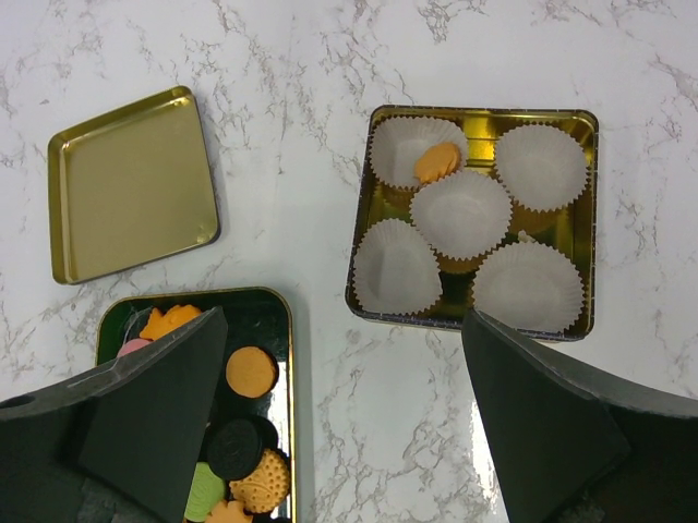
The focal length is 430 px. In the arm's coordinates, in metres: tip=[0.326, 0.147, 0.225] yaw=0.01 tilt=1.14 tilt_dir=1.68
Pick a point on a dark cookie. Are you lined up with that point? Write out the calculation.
Dark cookie: pixel (236, 446)
Going straight down, the gripper lands at: (396, 354)
Gap right in the picture ≈ -0.125 m
Gap up in the picture ≈ -0.070 m
Picture right, in the arm's axes = (cos(yaw), sin(yaw)) = (cos(0.01), sin(0.01)) = (1.000, 0.010)
Picture up, in the arm's axes = (-sin(yaw), cos(yaw)) = (-0.010, 1.000)
Move = gap right × picture right + gap up × picture up = -0.125 × (1.000, 0.010) + (-0.070) × (-0.010, 1.000) = (-0.124, -0.071) m
Target = tip + move = (0.326, 0.147) + (-0.124, -0.071) = (0.202, 0.076) m
Distance to move = √((-0.124)² + (-0.071)²) = 0.143 m
Lined up (within 0.02 m)? 0.143 ≥ 0.02, so no
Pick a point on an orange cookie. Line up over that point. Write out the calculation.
Orange cookie: pixel (263, 490)
Going straight down, the gripper lands at: (396, 354)
Gap right in the picture ≈ -0.105 m
Gap up in the picture ≈ -0.104 m
Picture right, in the arm's axes = (cos(yaw), sin(yaw)) = (cos(0.01), sin(0.01)) = (1.000, 0.010)
Picture up, in the arm's axes = (-sin(yaw), cos(yaw)) = (-0.010, 1.000)
Move = gap right × picture right + gap up × picture up = -0.105 × (1.000, 0.010) + (-0.104) × (-0.010, 1.000) = (-0.104, -0.105) m
Target = tip + move = (0.326, 0.147) + (-0.104, -0.105) = (0.222, 0.042) m
Distance to move = √((-0.104)² + (-0.105)²) = 0.148 m
Lined up before the move (within 0.02 m)? 0.148 ≥ 0.02, so no
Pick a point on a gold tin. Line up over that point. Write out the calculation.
Gold tin: pixel (132, 202)
Going straight down, the gripper lands at: (396, 354)
Gap right in the picture ≈ -0.261 m
Gap up in the picture ≈ 0.155 m
Picture right, in the arm's axes = (cos(yaw), sin(yaw)) = (cos(0.01), sin(0.01)) = (1.000, 0.010)
Picture up, in the arm's axes = (-sin(yaw), cos(yaw)) = (-0.010, 1.000)
Move = gap right × picture right + gap up × picture up = -0.261 × (1.000, 0.010) + 0.155 × (-0.010, 1.000) = (-0.263, 0.152) m
Target = tip + move = (0.326, 0.147) + (-0.263, 0.152) = (0.063, 0.299) m
Distance to move = √((-0.263)² + 0.152²) = 0.304 m
Lined up before the move (within 0.02 m)? 0.304 ≥ 0.02, so no
